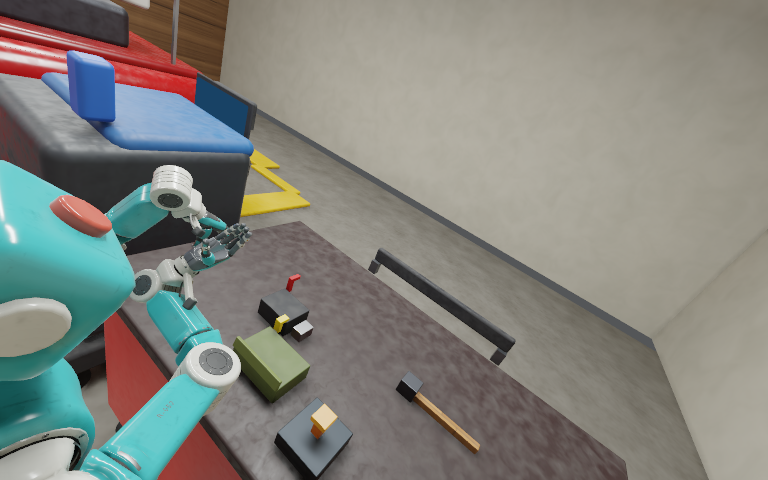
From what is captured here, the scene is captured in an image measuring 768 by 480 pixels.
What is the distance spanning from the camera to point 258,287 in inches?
44.43

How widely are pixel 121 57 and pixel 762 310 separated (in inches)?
223.96

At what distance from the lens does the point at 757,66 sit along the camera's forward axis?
3358 millimetres

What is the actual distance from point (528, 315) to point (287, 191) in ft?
10.949

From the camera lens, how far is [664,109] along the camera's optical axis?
381.1 cm

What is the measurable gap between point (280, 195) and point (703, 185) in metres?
5.196

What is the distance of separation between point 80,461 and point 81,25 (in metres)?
2.721

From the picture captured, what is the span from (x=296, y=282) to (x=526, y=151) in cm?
455.9

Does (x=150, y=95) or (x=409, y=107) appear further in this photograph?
(x=409, y=107)

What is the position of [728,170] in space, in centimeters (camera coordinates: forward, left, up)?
(363.1, -406.6, 82.0)

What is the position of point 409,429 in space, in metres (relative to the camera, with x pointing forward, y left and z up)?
(0.871, -0.072, -0.537)

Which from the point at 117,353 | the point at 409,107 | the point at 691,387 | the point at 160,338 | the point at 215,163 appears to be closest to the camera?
the point at 160,338

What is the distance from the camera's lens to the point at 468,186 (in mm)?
5277

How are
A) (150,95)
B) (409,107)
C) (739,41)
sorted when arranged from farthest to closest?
1. (409,107)
2. (739,41)
3. (150,95)

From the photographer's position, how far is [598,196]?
14.253 feet

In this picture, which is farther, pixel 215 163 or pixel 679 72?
pixel 679 72

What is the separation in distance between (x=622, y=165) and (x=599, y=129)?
0.574 m

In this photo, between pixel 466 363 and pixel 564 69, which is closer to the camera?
pixel 466 363

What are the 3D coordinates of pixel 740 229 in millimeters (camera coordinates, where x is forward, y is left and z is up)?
(3678, -4262, 126)

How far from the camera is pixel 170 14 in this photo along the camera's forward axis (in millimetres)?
6657

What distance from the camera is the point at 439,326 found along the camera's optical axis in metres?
1.324

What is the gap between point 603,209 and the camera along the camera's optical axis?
14.254 ft

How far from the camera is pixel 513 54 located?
14.875 feet
